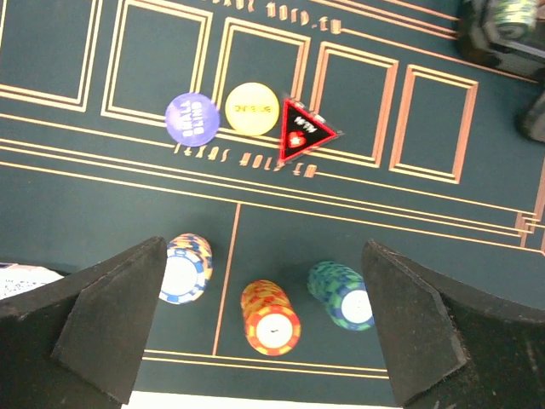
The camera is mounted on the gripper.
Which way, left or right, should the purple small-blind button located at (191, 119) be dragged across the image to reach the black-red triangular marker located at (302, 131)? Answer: right
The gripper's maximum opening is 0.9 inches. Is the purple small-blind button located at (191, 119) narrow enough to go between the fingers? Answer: no
